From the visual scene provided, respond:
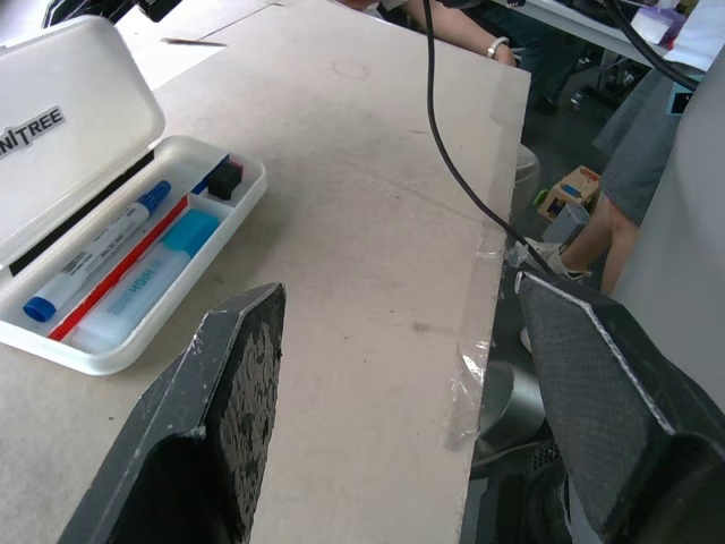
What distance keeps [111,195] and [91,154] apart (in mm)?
28

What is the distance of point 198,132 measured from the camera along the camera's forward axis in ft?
1.26

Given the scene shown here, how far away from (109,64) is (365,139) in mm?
219

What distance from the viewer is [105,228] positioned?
28.4 centimetres

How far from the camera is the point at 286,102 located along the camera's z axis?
1.471 feet

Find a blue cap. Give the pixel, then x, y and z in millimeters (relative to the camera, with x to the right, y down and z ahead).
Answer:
[41,308], at (-171, 19, 235)

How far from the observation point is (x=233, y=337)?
0.07 m

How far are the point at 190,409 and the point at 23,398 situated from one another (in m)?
0.20

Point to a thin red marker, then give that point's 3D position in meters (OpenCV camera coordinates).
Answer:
(119,269), at (-0.144, -0.002, 0.264)

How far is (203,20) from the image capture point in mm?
533

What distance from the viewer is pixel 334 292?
0.971 ft

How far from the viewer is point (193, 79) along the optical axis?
44.0 cm

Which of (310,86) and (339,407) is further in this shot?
(310,86)

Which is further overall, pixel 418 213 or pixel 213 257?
pixel 418 213

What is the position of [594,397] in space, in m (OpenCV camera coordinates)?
(0.037, 0.020, 0.071)

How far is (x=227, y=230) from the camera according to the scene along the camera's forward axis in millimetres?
302

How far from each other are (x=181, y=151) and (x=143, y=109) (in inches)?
1.55

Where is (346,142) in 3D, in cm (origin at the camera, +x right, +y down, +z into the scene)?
(-1.6, -12.4, 42.3)
